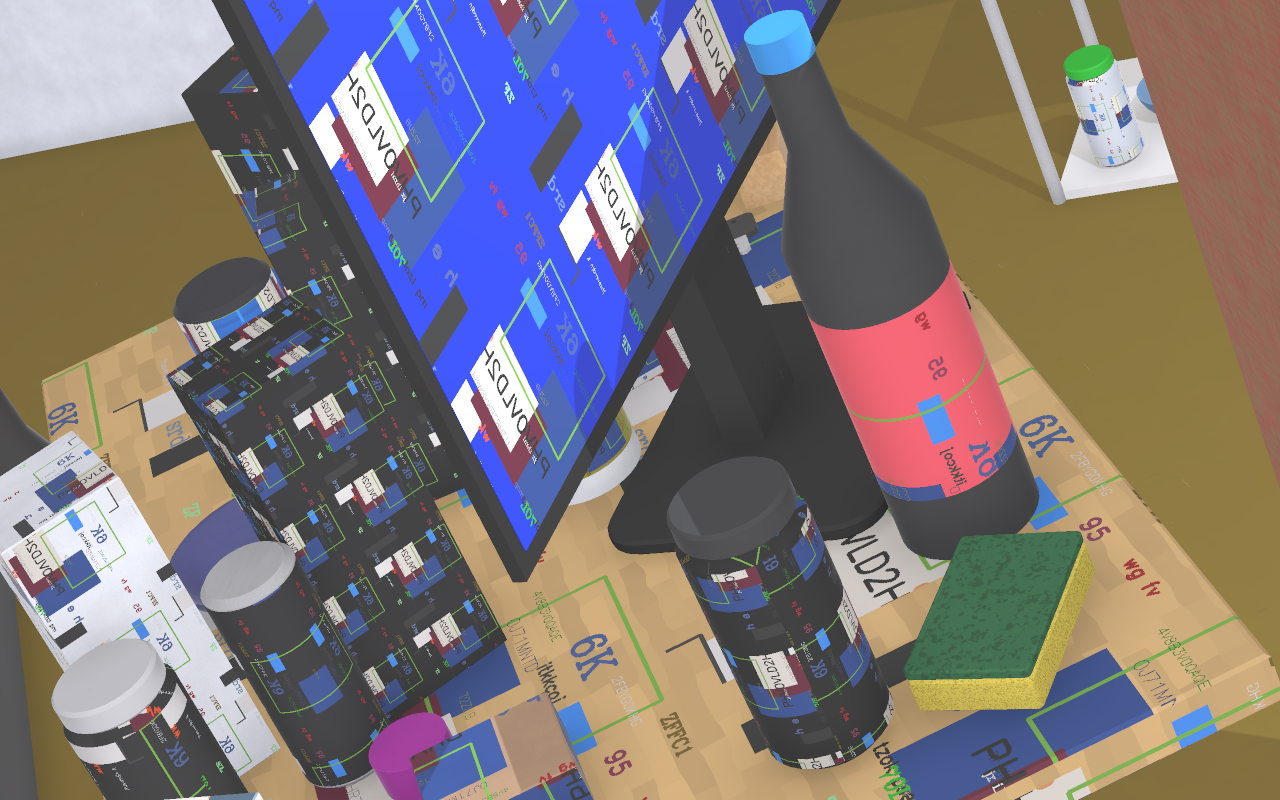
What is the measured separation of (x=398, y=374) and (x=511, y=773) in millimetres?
324

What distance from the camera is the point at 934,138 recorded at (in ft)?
12.299

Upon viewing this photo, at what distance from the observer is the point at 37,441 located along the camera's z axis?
161.2 cm

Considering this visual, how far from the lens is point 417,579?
61.06 inches

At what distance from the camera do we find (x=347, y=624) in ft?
5.045

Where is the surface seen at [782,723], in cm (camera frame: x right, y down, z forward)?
(6.8, 15.4, 138.6)

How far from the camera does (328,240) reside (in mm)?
1641

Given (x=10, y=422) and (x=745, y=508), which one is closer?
(x=745, y=508)

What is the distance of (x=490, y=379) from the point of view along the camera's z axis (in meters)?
1.369

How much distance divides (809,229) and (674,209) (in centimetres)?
15.3

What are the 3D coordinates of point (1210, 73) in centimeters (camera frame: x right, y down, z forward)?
(39.2, -22.4, 200.2)

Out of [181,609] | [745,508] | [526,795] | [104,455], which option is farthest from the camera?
[104,455]

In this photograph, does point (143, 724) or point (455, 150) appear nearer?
point (455, 150)

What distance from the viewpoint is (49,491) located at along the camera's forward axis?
4.942 ft

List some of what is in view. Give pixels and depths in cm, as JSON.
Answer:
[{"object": "key", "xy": [743, 231], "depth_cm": 185.0}, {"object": "box", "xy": [114, 585], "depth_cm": 150.9}]

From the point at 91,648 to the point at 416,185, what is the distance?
0.346m

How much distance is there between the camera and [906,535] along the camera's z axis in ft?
4.960

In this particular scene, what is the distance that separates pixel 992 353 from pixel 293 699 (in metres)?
0.440
